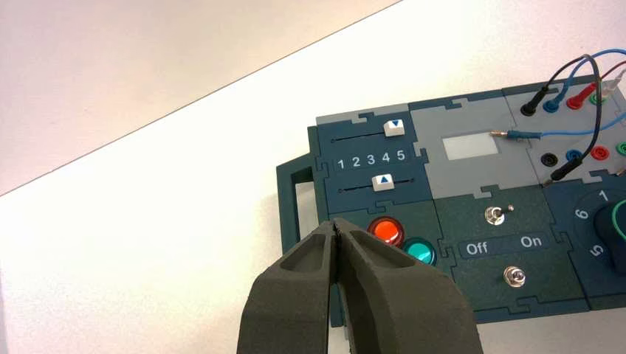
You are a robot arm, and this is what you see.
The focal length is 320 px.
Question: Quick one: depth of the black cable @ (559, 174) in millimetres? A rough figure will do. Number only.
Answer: 273

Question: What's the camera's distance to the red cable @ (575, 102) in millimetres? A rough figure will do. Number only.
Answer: 312

